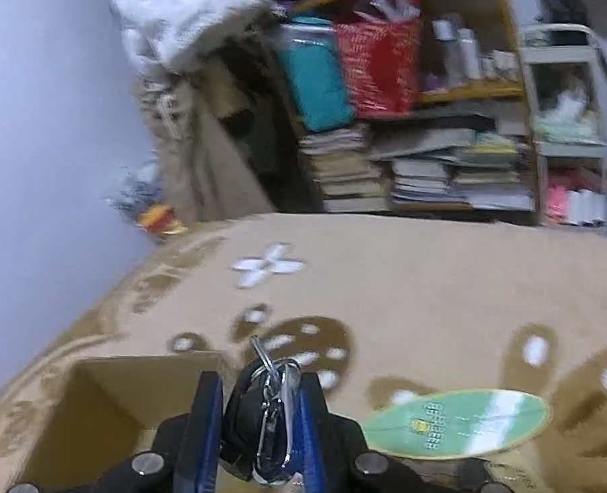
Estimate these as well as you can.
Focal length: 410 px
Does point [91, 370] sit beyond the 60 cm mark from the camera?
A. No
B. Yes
A. No
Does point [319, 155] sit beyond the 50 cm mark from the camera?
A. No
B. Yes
B. Yes
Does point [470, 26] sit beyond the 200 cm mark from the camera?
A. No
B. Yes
A. No
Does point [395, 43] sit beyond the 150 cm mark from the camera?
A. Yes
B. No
B. No
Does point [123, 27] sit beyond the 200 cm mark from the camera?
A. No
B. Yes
A. No
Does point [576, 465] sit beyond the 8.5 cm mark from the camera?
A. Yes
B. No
A. Yes
